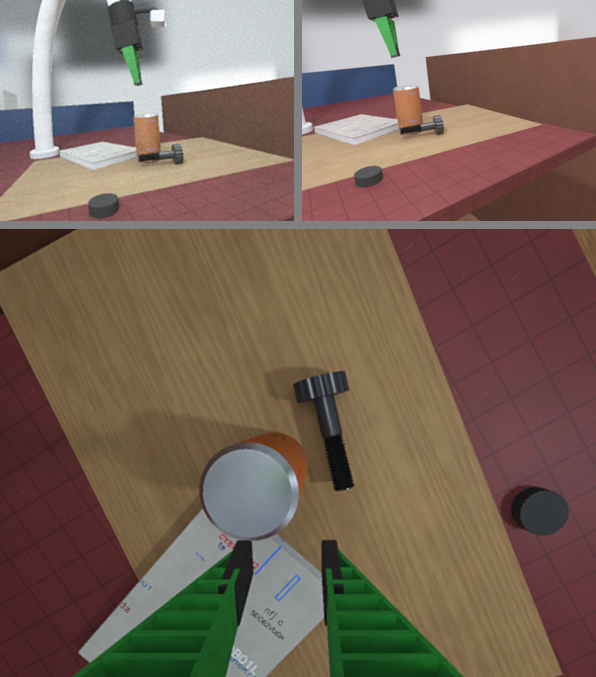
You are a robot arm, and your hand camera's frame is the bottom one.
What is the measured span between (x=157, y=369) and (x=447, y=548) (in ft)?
1.115

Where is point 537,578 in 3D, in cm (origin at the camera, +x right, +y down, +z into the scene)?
(23.9, 12.5, 32.8)

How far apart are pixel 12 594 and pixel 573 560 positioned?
0.594 metres

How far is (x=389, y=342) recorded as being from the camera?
0.314 meters

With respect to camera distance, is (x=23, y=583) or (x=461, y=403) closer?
(x=461, y=403)

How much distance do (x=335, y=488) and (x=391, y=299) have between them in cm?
18.3

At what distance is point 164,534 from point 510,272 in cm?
41.8

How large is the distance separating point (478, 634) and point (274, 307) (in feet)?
1.265

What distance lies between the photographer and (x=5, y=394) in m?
0.352

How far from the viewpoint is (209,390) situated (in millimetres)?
333

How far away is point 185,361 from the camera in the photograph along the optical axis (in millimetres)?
332

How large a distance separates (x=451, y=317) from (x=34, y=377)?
0.415 meters

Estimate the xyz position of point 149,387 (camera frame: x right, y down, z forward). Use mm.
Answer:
(-148, -66, 338)

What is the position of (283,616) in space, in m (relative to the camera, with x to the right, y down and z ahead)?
(-0.014, 0.164, 0.335)

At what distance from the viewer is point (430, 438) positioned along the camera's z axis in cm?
32.1

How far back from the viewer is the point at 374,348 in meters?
0.315

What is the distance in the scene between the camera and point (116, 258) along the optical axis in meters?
0.326

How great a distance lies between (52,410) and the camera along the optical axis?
35.0 cm

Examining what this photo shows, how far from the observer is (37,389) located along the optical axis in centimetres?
34.8

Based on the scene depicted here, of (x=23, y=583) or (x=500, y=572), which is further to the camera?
(x=23, y=583)
